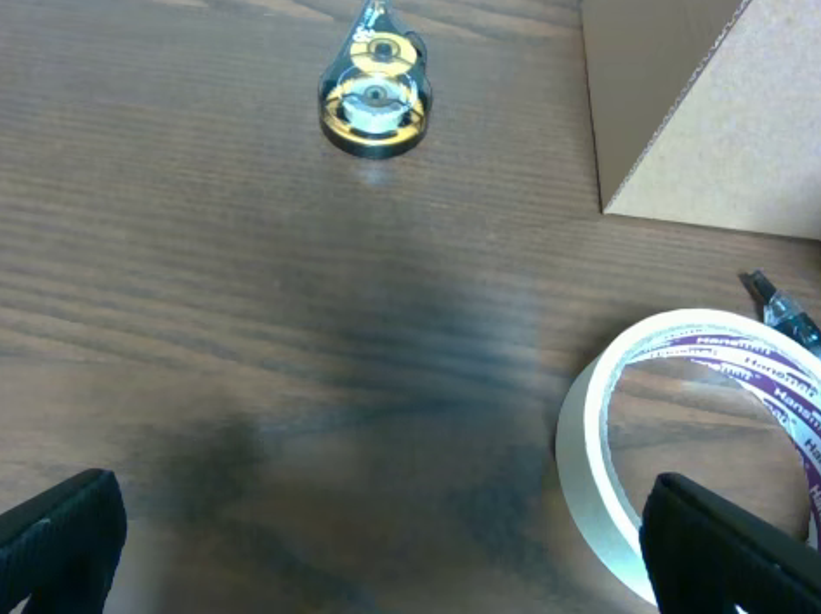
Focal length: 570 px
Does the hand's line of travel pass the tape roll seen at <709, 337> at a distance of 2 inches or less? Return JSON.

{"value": false}

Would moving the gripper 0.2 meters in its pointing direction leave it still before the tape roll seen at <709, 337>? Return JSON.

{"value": false}

